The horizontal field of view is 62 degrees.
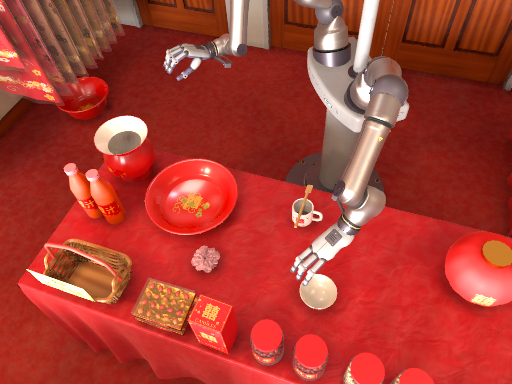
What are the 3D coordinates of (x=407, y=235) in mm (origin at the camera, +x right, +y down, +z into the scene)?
(530, 152, 1482)

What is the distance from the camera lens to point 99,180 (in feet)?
4.606

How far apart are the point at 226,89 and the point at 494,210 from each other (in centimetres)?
180.3

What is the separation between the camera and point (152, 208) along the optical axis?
1.549m

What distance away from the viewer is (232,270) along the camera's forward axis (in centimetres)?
143.8

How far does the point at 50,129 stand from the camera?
2.778 m

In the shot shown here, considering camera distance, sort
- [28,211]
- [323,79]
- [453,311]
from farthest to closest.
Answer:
[28,211] → [323,79] → [453,311]

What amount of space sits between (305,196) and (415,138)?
1.376m

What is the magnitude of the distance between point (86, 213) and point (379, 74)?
115.1cm

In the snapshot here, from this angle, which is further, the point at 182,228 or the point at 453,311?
the point at 182,228

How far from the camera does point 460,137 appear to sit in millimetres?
2554

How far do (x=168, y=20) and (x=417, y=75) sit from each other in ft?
6.275

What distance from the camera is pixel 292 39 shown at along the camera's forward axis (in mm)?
3064

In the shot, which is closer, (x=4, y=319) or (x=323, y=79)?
(x=323, y=79)

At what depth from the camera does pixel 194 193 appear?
1.632 metres

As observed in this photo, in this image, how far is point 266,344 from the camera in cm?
114.9

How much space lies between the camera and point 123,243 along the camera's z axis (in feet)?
4.995

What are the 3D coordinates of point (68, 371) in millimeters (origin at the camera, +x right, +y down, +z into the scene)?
(-827, 792, 1871)

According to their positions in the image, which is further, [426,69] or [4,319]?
[426,69]

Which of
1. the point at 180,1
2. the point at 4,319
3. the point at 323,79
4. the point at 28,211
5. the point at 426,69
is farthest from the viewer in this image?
the point at 180,1

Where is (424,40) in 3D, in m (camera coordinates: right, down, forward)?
(1.088, -0.979, 2.739)

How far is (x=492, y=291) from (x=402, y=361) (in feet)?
1.064

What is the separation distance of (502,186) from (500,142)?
33.6 centimetres
